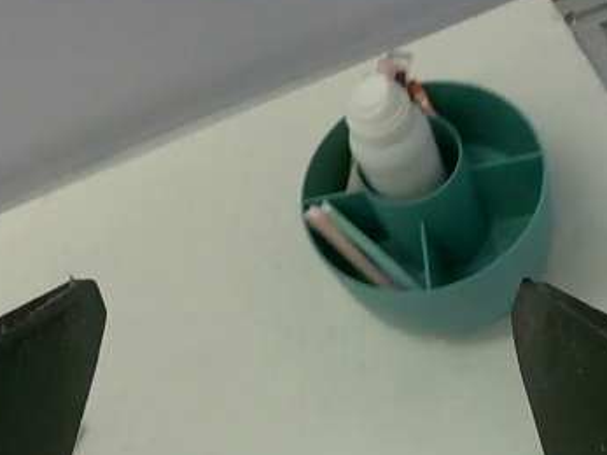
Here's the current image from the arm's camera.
Input: From the camera's point of view, is the spot at column 606, row 252 or the white bottle at column 390, row 139 farther away?
Output: the spot at column 606, row 252
Input: I'd like the distance from the camera to the flat palette at column 350, row 249. I need it in inches.
Output: 16.4 inches
Input: Give me the direct distance from the white bottle at column 390, row 139 to the flat palette at column 350, row 249. I need it in inches.
Output: 3.6 inches
Input: If you measured straight from the teal tub at column 467, row 298 to the spot at column 590, row 160 with a ruler, what would you get, in inches?
Output: 6.5 inches
Input: what depth is the teal tub at column 467, row 298 at
I need it in inches.
Output: 15.1 inches
